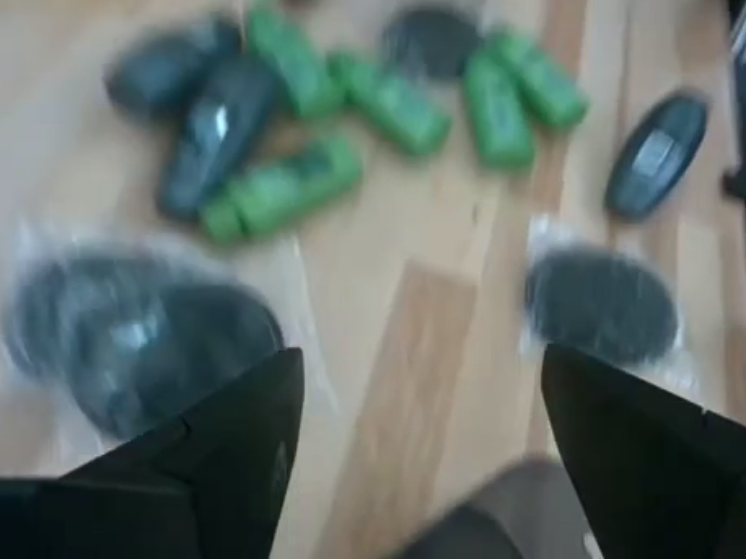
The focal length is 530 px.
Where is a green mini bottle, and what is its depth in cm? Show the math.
Pixel: (398, 108)
Endpoints: (339, 52), (440, 147)
Size in the image = sqrt((440 - 339)^2 + (147 - 52)^2) = 139 px
Actual size: about 9.6 cm
Distance = focal length * actual size / size in the image = 530 * 9.6 / 139 = 36.6 cm
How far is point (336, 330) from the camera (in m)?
0.29
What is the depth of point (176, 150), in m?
0.30
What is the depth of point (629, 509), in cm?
7.7
